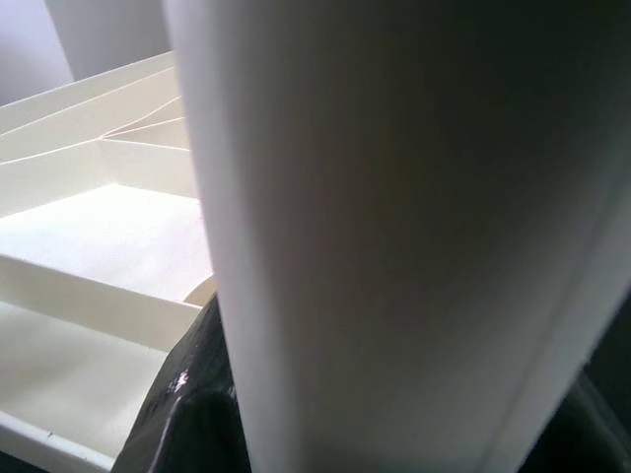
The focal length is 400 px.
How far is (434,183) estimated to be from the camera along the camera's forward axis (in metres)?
0.043

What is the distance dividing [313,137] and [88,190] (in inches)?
9.96

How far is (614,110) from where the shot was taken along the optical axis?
0.040m

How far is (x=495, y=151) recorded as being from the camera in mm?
41

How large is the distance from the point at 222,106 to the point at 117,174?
0.241 m

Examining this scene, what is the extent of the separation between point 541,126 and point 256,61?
31 mm

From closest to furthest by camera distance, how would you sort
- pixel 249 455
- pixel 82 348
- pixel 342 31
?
pixel 342 31 → pixel 249 455 → pixel 82 348

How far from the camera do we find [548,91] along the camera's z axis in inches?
1.55

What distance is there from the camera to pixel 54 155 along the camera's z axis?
9.89 inches

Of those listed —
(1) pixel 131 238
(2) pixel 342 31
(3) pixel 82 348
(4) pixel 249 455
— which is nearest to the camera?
(2) pixel 342 31

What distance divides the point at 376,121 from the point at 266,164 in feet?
0.045

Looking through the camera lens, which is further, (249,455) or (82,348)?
(82,348)

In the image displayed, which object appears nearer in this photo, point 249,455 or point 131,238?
point 249,455

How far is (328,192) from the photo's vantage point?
0.149ft

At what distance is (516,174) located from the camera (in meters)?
0.042

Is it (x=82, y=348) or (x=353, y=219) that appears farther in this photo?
(x=82, y=348)

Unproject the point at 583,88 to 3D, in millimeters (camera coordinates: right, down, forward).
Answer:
(27, -14, 39)

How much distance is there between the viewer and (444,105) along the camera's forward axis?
4.0cm

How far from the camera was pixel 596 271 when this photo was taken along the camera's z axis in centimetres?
5.0

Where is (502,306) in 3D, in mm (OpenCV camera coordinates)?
(23, 9, 49)

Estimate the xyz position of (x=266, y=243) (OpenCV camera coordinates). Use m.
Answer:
(-0.006, 0.002, 0.051)

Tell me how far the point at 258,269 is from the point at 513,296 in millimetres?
32

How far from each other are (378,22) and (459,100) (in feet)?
0.036
